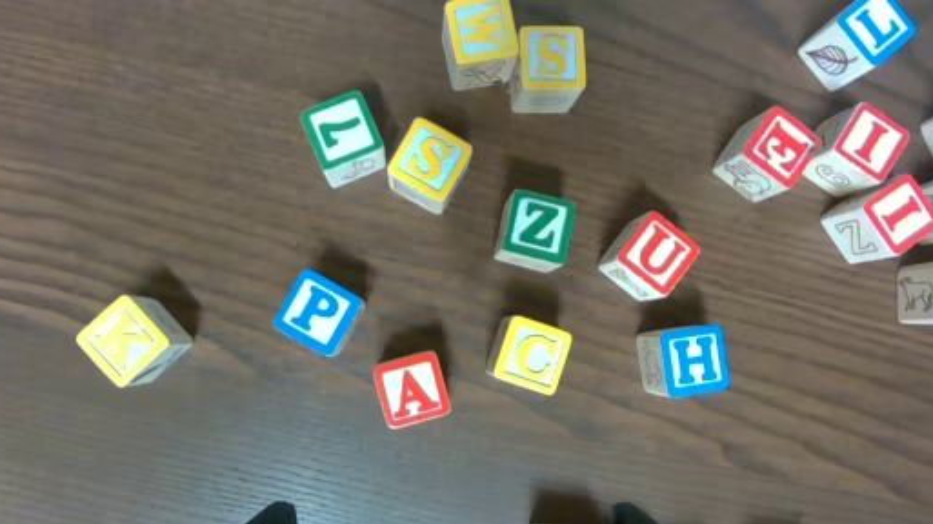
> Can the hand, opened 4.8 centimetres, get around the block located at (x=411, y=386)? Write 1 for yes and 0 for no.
1
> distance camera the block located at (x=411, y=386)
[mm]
265
